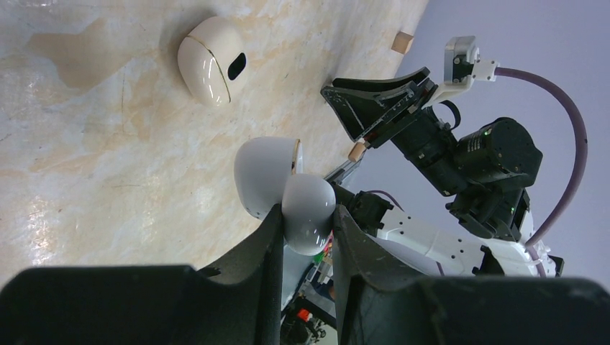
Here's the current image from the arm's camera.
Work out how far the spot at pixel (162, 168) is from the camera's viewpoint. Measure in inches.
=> roughly 8.5 inches
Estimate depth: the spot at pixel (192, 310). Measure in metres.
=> roughly 0.038 metres
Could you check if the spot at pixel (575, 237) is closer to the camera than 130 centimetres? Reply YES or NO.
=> YES
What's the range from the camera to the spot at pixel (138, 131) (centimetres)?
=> roughly 18.2 centimetres
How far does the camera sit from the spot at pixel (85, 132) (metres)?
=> roughly 0.154 metres
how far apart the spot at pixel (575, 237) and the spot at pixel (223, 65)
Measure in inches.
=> roughly 39.3 inches
